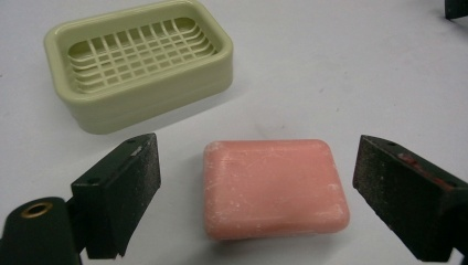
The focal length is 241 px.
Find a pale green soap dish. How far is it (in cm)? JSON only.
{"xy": [137, 61], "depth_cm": 18.2}
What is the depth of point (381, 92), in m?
0.21
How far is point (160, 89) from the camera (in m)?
0.16
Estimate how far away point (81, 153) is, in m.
0.16
